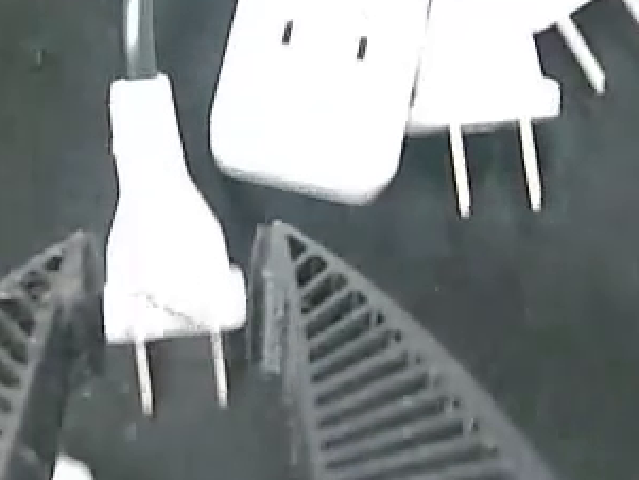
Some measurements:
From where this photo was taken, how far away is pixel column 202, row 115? 16.9 cm.
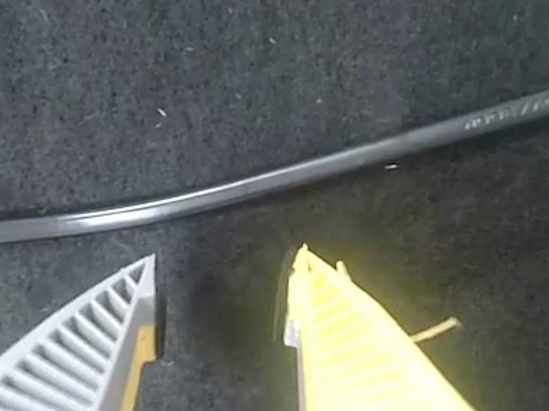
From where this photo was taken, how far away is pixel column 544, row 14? 12.0 cm.
